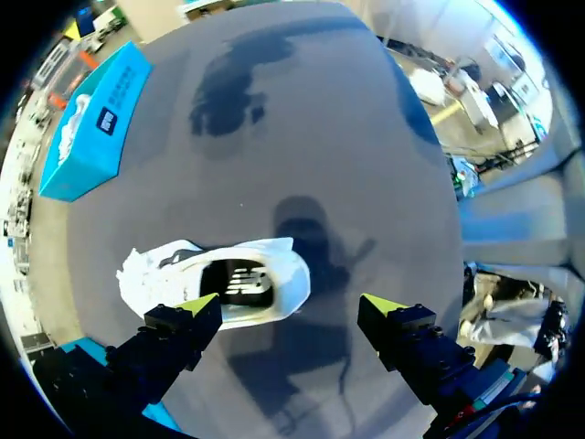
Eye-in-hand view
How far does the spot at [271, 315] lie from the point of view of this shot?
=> roughly 14.5 cm
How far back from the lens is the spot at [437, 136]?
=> roughly 26.2 cm
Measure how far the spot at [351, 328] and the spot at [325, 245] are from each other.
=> roughly 12.7 cm
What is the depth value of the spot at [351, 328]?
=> roughly 23.5 cm
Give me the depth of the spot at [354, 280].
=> roughly 24.3 cm
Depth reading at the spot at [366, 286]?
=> roughly 24.1 cm
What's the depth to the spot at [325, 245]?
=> roughly 24.9 cm
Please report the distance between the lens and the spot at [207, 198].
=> roughly 26.0 cm
